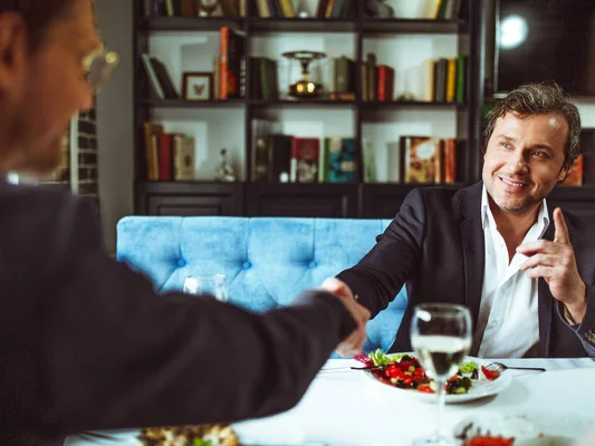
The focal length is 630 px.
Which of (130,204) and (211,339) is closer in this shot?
(211,339)

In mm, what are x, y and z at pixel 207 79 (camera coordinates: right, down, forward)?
(-551, -875, 3883)

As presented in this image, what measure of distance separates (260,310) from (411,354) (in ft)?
2.10

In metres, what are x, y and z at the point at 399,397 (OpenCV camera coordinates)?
(0.17, 0.29, 1.07)

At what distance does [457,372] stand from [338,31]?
3147 mm

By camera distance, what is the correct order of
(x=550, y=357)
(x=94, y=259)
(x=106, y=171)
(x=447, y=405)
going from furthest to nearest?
1. (x=106, y=171)
2. (x=550, y=357)
3. (x=447, y=405)
4. (x=94, y=259)

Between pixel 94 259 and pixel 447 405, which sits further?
pixel 447 405

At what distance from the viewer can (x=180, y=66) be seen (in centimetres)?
401

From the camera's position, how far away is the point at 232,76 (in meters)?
3.75

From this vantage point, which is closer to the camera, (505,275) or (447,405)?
(447,405)

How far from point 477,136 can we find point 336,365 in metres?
2.75

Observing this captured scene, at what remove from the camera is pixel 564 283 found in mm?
1345

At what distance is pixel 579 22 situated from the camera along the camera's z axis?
3.75 metres

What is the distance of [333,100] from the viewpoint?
3702 millimetres

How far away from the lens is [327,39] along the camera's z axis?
395 centimetres

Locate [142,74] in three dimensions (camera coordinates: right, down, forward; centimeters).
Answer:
(-93, -89, 382)

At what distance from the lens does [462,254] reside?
65.9 inches

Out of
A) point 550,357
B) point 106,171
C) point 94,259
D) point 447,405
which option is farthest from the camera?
point 106,171

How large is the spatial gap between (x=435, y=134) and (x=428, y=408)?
316cm

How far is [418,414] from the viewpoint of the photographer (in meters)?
1.00

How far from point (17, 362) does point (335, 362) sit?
0.75 meters

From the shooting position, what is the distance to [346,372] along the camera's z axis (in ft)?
3.91

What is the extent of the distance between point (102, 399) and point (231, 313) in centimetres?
15
